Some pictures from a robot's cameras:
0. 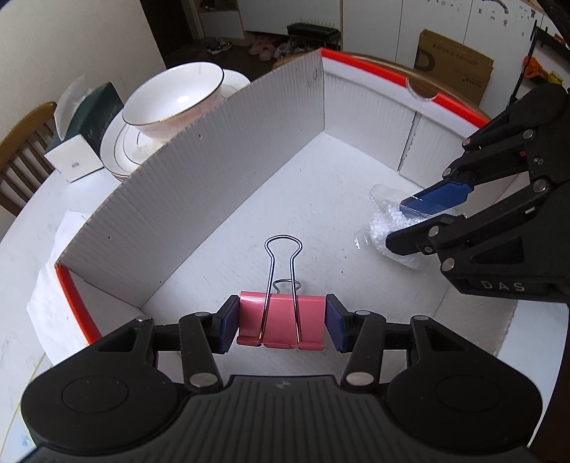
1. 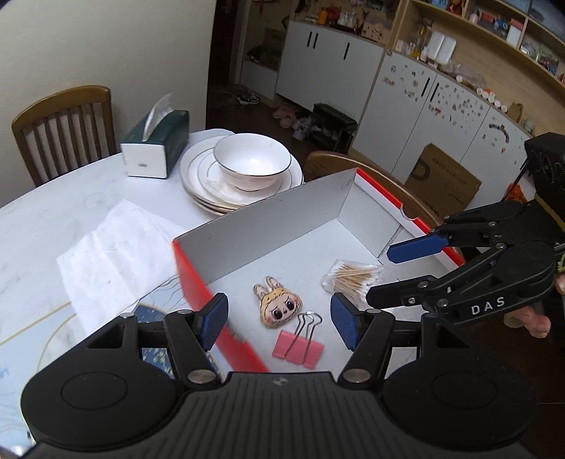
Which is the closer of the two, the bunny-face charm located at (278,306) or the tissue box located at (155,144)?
the bunny-face charm
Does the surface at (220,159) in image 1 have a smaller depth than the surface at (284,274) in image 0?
no
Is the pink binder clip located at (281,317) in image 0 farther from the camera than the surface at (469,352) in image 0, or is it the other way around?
the pink binder clip located at (281,317) in image 0
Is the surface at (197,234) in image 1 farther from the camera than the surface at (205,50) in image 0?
no
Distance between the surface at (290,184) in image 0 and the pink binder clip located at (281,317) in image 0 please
about 15.4 cm
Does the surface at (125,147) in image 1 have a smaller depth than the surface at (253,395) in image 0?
no
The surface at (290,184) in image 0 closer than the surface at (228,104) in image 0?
no
